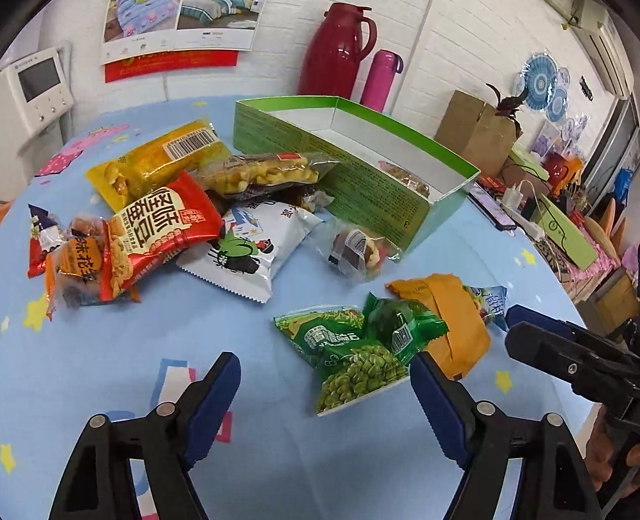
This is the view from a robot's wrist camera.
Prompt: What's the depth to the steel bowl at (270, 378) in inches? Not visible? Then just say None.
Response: None

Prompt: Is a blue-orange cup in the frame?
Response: no

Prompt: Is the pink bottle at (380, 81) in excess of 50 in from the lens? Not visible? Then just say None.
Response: no

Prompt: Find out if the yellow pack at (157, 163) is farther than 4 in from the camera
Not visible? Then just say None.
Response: yes

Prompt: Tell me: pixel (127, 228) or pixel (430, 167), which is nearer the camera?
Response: pixel (127, 228)

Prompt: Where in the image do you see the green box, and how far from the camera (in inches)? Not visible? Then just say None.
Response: (370, 189), 8.7 in

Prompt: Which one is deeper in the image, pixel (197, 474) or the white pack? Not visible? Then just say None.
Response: the white pack

